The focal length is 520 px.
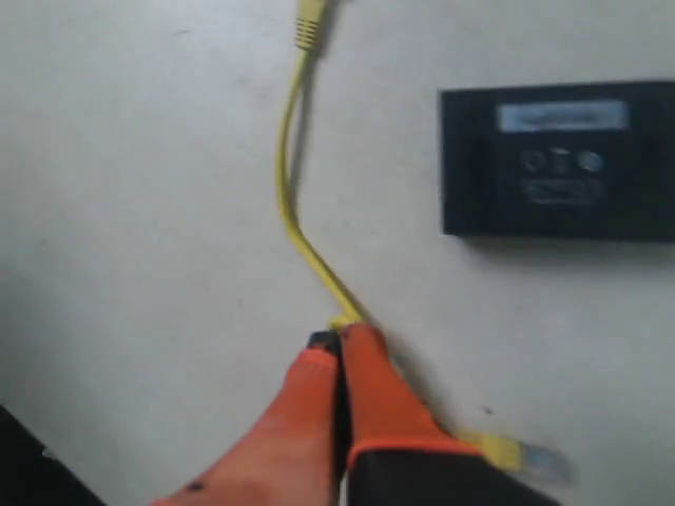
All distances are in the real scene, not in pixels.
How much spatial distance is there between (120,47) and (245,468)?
0.808 feet

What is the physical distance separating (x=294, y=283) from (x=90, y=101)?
0.142 metres

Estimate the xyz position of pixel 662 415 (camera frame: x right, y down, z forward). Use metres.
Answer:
(0.124, 0.070, 0.200)

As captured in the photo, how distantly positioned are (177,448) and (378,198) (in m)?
0.163

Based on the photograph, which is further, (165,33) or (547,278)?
(165,33)

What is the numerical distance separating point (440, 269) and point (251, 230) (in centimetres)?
8.9

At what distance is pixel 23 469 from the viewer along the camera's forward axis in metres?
0.307

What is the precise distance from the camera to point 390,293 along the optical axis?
0.744 feet

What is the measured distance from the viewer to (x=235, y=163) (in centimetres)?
24.4

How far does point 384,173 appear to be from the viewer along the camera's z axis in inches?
8.83

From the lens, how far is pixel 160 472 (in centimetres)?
26.8

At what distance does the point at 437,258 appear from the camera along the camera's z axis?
0.220 metres

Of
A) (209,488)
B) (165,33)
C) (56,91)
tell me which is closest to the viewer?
(209,488)

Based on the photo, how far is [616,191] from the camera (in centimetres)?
17.8

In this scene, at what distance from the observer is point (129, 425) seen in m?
0.272

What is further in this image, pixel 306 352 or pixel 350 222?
pixel 350 222

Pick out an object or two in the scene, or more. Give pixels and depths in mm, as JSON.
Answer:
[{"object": "black network box", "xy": [559, 158], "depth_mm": 183}]

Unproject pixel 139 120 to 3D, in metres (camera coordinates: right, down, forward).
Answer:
(-0.097, -0.055, 0.259)
